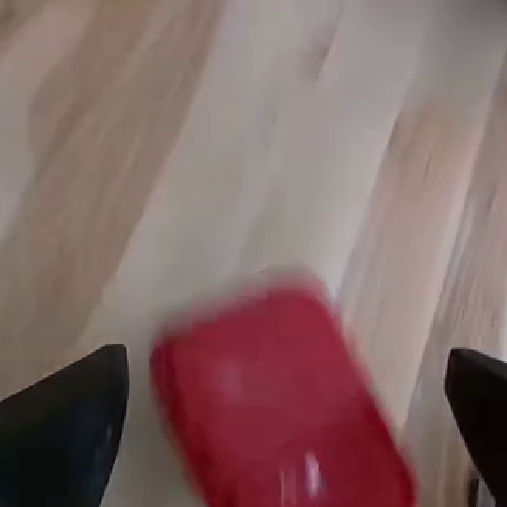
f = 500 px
Sideways distance, fingertips to the red lid?
left by 0.3 cm
Wrist camera view: which way, up or down, to aim the gripper at the red lid?
A) up B) down
B) down
